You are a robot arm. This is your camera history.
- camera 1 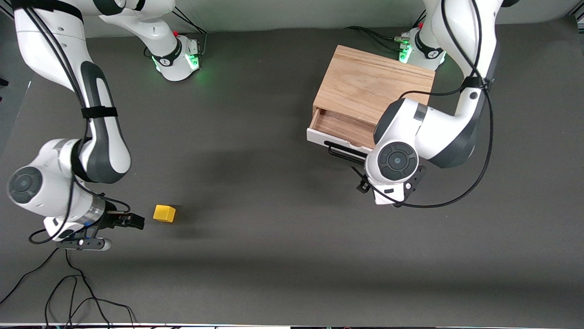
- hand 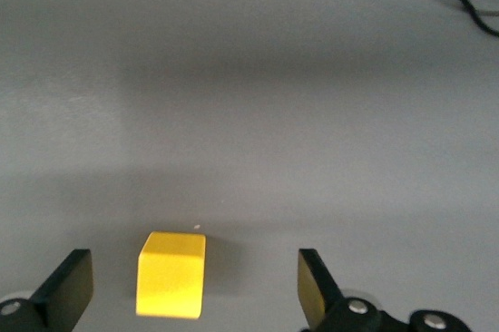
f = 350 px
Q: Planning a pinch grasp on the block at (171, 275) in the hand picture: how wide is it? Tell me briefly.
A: The block at (171, 275) in the hand picture measures 51 millimetres across.
